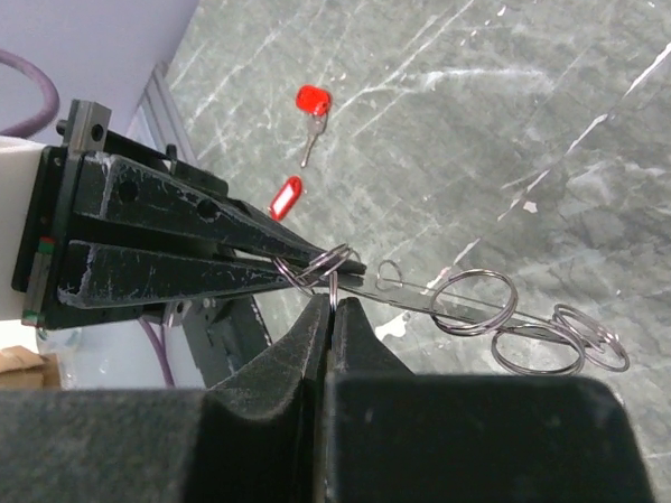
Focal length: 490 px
Which is nearer to us in this shot, the surface at (496, 230) or the surface at (269, 475)?
The surface at (269, 475).

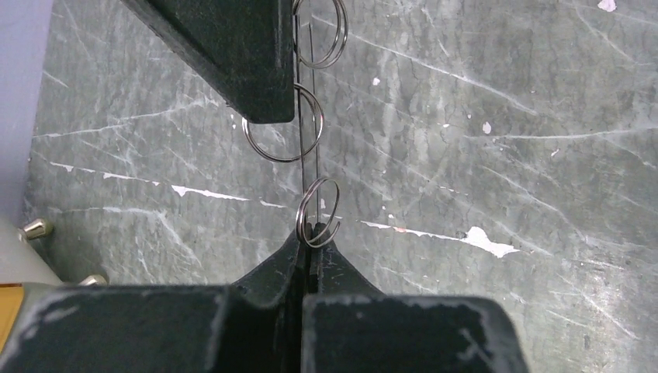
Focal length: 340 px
Which is nearer to us in this shot, the surface at (358, 238) or the surface at (290, 242)?
The surface at (290, 242).

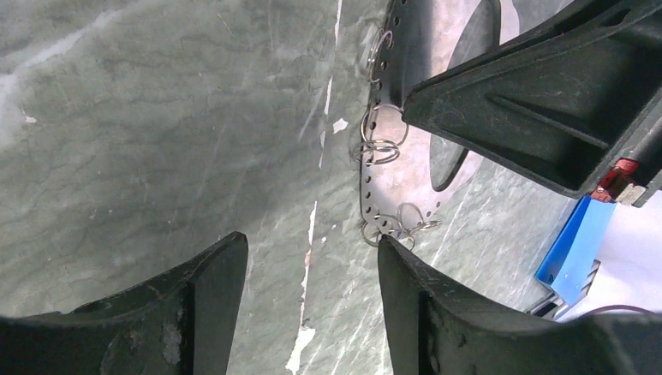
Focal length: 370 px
Which is nearer to us in this shot, the surface at (127, 76) or the surface at (543, 33)?
The surface at (127, 76).

